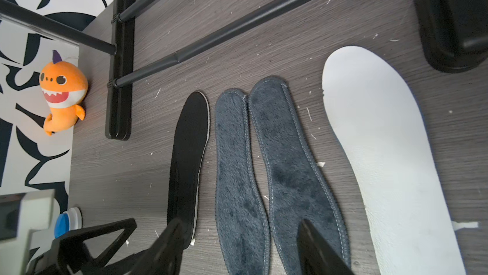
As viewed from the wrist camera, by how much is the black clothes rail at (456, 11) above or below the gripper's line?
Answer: Looks like 8.8 centimeters up.
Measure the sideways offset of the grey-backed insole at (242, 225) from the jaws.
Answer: That's 0.2 centimeters left.
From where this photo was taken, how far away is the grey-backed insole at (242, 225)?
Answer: Looks like 26.0 centimeters.
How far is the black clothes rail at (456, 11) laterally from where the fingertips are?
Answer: Roughly 16.1 centimeters right.
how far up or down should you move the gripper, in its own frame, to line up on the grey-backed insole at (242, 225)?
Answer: It's 15.0 centimeters down.
